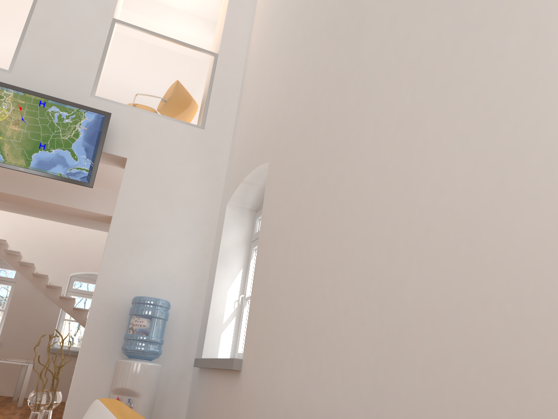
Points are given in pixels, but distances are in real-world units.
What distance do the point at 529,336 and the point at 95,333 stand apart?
14.1ft

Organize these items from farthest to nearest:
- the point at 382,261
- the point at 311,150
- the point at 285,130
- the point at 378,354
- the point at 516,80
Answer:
the point at 285,130 > the point at 311,150 > the point at 382,261 > the point at 378,354 > the point at 516,80

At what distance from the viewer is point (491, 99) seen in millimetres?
1697

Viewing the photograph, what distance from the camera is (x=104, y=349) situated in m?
4.72

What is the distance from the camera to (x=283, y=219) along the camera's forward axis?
345cm

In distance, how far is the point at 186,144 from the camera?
5640 millimetres

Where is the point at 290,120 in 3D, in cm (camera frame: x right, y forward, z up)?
(9, 383, 71)

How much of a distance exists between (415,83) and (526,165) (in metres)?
0.85

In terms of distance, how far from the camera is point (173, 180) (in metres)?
5.46

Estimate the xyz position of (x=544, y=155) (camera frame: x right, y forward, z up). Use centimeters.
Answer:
(78, 143, 16)

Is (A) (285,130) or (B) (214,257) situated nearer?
(A) (285,130)

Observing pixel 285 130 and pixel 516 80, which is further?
pixel 285 130

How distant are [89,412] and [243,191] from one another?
2.77 m

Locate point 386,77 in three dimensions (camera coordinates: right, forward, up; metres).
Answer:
(0.55, 2.48, 0.68)

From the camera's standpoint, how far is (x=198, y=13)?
8.80 metres

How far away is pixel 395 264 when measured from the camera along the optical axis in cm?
202

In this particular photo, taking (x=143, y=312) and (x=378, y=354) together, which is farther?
(x=143, y=312)

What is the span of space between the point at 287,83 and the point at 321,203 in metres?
1.65

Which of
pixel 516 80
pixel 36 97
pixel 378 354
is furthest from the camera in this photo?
pixel 36 97

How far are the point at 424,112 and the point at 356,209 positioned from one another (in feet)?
2.00

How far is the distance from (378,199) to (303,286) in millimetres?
826

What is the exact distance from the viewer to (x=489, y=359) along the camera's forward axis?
1.45 metres

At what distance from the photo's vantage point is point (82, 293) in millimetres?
10999
